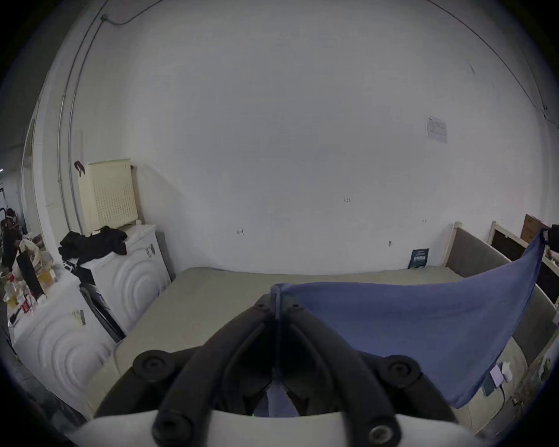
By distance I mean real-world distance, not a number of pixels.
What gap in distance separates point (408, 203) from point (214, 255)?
134.5cm

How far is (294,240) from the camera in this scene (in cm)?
105.6

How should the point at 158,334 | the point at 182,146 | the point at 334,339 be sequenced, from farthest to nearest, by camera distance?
the point at 182,146 → the point at 158,334 → the point at 334,339

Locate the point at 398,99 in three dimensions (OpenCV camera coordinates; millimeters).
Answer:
(720, -753, 708)

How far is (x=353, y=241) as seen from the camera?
1027 millimetres

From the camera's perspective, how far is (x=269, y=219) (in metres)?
1.03

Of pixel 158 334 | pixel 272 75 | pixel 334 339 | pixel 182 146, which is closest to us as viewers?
pixel 334 339

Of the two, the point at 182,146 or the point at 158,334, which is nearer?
the point at 158,334

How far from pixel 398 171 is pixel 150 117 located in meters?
1.68

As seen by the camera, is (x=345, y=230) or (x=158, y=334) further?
(x=345, y=230)

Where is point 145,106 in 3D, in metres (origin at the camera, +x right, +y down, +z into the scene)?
(-0.962, -0.838, 0.817)

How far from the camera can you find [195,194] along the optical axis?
1.02m

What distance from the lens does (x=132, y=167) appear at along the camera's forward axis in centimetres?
98.6

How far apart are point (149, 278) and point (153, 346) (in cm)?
51.9

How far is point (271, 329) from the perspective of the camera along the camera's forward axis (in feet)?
0.28

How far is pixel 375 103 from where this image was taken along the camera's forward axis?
2.450ft

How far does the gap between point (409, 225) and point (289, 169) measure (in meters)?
0.88

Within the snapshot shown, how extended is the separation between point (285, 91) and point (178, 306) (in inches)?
51.10

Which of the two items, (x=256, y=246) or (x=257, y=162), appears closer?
(x=257, y=162)

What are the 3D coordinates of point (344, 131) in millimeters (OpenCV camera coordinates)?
(355, -504, 828)

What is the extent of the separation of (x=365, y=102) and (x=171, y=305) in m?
1.56

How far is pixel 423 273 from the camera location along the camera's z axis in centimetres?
93.0

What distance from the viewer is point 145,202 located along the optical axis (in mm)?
1071
